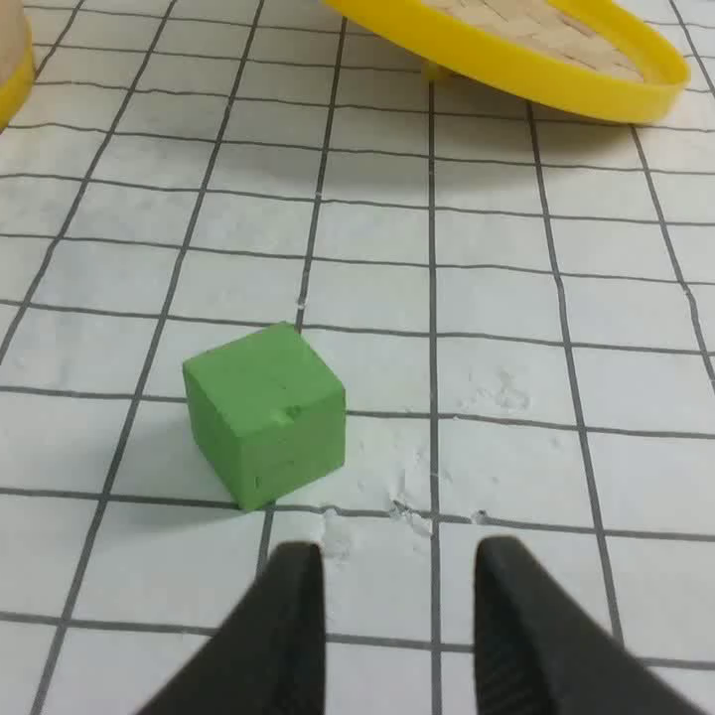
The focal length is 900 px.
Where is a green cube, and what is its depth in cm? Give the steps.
Location: (264, 388)
Edge pixels: (234, 341), (304, 484)
Size in the image = sqrt((304 - 234)**2 + (484 - 341)**2) = 159 px
Real size ~ 4.6 cm
Distance = focal length * real size / size in the image = 900 * 4.6 / 159 = 26.0 cm
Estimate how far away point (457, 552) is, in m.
0.25
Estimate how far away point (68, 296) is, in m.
0.33
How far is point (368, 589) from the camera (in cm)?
24.4
